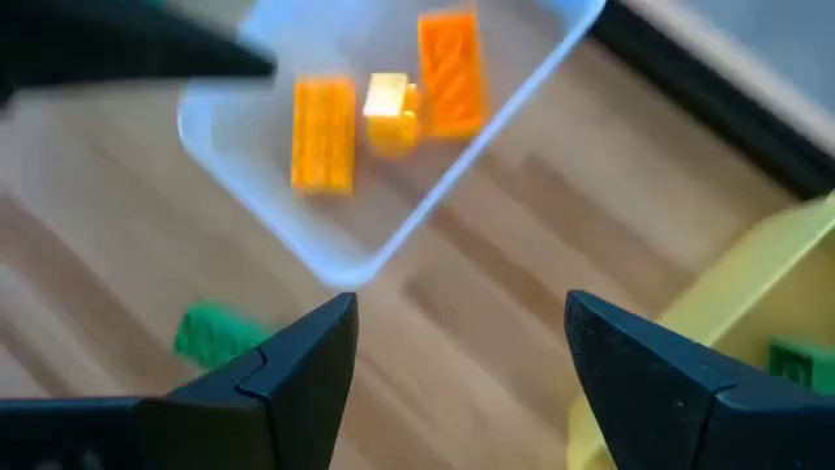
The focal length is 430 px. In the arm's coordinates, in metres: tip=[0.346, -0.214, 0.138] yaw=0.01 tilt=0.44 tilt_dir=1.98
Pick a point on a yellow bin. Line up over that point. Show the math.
Yellow bin: pixel (763, 312)
Going straight down, the gripper lands at: (488, 278)
Error right in the image ≈ 0.147 m
Error up in the image ≈ -0.017 m
Image right, in the arm's axes = (cos(yaw), sin(yaw)) = (cos(0.01), sin(0.01)) = (1.000, 0.010)
Image up, in the arm's axes = (-sin(yaw), cos(yaw)) = (-0.010, 1.000)
Move = error right · image right + error up · image up = 0.147 · (1.000, 0.010) + (-0.017) · (-0.010, 1.000) = (0.147, -0.016) m
New position = tip + move = (0.346, -0.214) + (0.147, -0.016) = (0.493, -0.230) m
Distance to move = √(0.147² + (-0.016)²) = 0.148 m
Already lined up (within 0.02 m)? 0.148 ≥ 0.02, so no
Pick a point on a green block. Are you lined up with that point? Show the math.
Green block: pixel (218, 334)
Going straight down, the gripper lands at: (488, 278)
Error right in the image ≈ -0.159 m
Error up in the image ≈ -0.034 m
Image right, in the arm's axes = (cos(yaw), sin(yaw)) = (cos(0.01), sin(0.01)) = (1.000, 0.010)
Image up, in the arm's axes = (-sin(yaw), cos(yaw)) = (-0.010, 1.000)
Move = error right · image right + error up · image up = -0.159 · (1.000, 0.010) + (-0.034) · (-0.010, 1.000) = (-0.159, -0.036) m
New position = tip + move = (0.346, -0.214) + (-0.159, -0.036) = (0.187, -0.250) m
Distance to move = √((-0.159)² + (-0.036)²) = 0.163 m
Lined up (within 0.02 m)? 0.163 ≥ 0.02, so no
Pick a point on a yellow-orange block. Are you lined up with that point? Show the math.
Yellow-orange block: pixel (326, 95)
Going straight down, the gripper lands at: (488, 278)
Error right in the image ≈ -0.089 m
Error up in the image ≈ 0.103 m
Image right, in the arm's axes = (cos(yaw), sin(yaw)) = (cos(0.01), sin(0.01)) = (1.000, 0.010)
Image up, in the arm's axes = (-sin(yaw), cos(yaw)) = (-0.010, 1.000)
Move = error right · image right + error up · image up = -0.089 · (1.000, 0.010) + 0.103 · (-0.010, 1.000) = (-0.090, 0.102) m
New position = tip + move = (0.346, -0.214) + (-0.090, 0.102) = (0.256, -0.112) m
Distance to move = √((-0.090)² + 0.102²) = 0.136 m
Lined up (within 0.02 m)? 0.136 ≥ 0.02, so no
